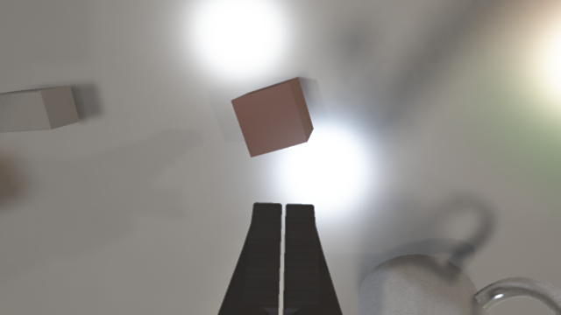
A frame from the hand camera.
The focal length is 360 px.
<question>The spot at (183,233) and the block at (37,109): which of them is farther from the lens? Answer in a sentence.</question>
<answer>The spot at (183,233) is deeper.</answer>
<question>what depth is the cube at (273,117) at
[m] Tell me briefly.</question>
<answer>0.178 m from the camera.</answer>
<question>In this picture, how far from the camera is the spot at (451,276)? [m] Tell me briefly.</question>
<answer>Approximately 0.201 m.</answer>
